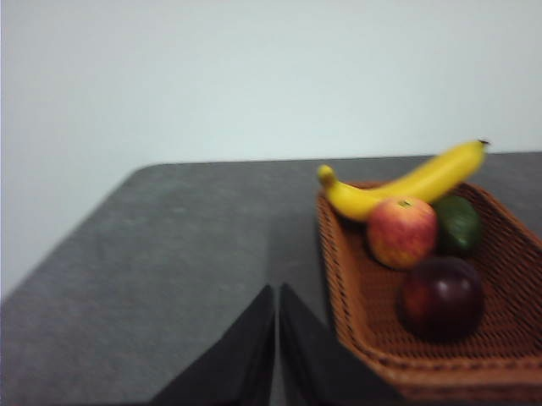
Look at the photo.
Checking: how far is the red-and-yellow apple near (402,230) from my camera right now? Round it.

15 in

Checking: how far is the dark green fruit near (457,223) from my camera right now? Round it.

15 in

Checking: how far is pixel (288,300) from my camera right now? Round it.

4 in

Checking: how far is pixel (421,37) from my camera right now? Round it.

26 in

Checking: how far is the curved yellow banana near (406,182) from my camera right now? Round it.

17 in

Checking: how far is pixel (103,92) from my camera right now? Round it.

27 in

